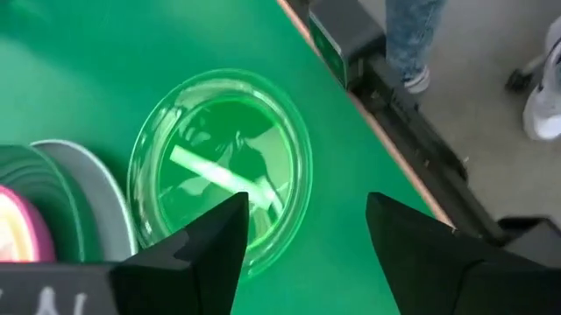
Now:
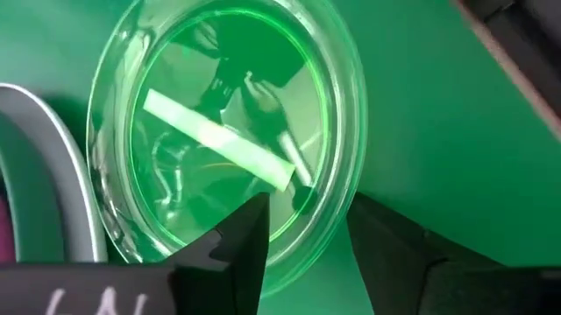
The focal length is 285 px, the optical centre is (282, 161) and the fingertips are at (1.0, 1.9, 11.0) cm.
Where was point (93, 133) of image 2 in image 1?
[134, 176]
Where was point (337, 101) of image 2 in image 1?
[297, 158]
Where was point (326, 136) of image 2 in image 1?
[293, 183]
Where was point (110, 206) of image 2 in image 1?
[146, 225]
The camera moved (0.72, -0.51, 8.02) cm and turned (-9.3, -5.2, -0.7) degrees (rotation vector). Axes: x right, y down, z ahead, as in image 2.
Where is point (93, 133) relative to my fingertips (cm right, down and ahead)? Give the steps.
Match in image 1: (134, 176)
Lens distortion: small
With the camera's turn undone = (134, 176) rotated by (9.3, 5.2, 0.7) degrees = (165, 128)
Parallax in x = 165 - 93 = 72 px
Pixels from centre = 165 - 282 = -117 px
Depth = (focal length * move right - pixels from centre * move ahead) / parallax = (285 * 0.72 - (-117) * 8.02) / 72 = (205.2 - (-938.34)) / 72 = 1143.54 / 72 = 15.9 cm
Right of the camera = (x - centre x) * depth / focal length = (93 - 282) * 15.9 / 285 = -10.5 cm
Down from the camera = (y - centre y) * depth / focal length = (133 - 161) * 15.9 / 285 = -1.6 cm
Offset = (right, down, depth) - fingertips = (-10.5, -1.6, 15.9) - (1.0, 1.9, 11.0) = (-11.5, -3.5, 4.9) cm
Would the fingertips close on that exact spot? no
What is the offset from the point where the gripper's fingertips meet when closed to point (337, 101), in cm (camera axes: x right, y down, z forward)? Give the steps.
Match in image 1: (297, 158)
Lens distortion: small
With the camera's turn undone = (297, 158) rotated by (9.3, 5.2, 0.7) degrees = (324, 111)
Parallax in x = 324 - 337 = -13 px
Pixels from centre = 324 - 282 = 42 px
Depth = (focal length * move right - pixels from centre * move ahead) / parallax = (285 * 0.72 - 42 * 8.02) / (-13) = (205.2 - 336.84) / (-13) = -131.64 / (-13) = 10.1 cm
Right of the camera = (x - centre x) * depth / focal length = (337 - 282) * 10.1 / 285 = 1.9 cm
Down from the camera = (y - centre y) * depth / focal length = (101 - 161) * 10.1 / 285 = -2.1 cm
Offset = (right, down, depth) - fingertips = (1.9, -2.1, 10.1) - (1.0, 1.9, 11.0) = (0.9, -4.0, -0.9) cm
Would the fingertips close on that exact spot? no
